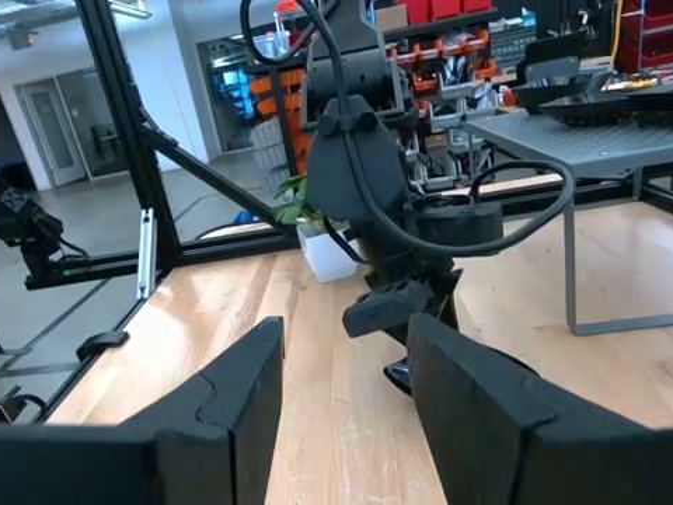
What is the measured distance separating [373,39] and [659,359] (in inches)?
12.64

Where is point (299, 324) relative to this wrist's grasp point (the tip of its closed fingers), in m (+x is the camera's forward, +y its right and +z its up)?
(0.384, -0.042, -0.059)

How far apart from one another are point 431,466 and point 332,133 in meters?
0.220

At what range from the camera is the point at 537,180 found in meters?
0.742

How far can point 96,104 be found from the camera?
13.726 feet

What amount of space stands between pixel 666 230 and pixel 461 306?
11.20 inches

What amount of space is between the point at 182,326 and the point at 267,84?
227.1 centimetres

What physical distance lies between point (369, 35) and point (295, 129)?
2.235 meters

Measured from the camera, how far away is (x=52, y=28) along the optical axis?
401.0cm

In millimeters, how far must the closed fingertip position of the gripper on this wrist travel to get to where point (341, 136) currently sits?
195

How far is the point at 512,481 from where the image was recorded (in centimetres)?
6.5

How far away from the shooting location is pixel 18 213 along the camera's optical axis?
674mm

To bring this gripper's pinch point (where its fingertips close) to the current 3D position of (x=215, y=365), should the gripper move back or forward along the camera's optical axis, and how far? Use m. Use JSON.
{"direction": "back", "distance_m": 0.033}

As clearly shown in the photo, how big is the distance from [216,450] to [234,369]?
2.3 cm

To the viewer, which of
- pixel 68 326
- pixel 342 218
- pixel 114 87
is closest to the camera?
pixel 342 218

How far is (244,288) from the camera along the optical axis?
605 mm

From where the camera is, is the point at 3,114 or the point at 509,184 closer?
the point at 509,184

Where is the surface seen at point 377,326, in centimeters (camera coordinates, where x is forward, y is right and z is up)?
(30.2, 2.6, -4.8)

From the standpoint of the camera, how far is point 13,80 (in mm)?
4066

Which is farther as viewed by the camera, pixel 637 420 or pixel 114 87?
pixel 114 87

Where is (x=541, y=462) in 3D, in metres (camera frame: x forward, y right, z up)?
(0.058, 0.025, -0.026)

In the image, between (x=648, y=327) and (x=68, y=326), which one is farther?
(x=68, y=326)

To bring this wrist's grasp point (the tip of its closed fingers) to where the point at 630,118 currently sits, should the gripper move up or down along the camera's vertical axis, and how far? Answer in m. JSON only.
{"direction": "up", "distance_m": 0.141}

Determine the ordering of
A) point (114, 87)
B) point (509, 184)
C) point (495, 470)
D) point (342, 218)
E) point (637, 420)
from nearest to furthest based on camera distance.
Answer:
point (495, 470), point (342, 218), point (637, 420), point (114, 87), point (509, 184)

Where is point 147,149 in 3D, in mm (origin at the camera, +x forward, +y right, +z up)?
(658, -281, 154)

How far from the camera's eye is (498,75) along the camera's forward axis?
2204 mm

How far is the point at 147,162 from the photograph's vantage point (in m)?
0.662
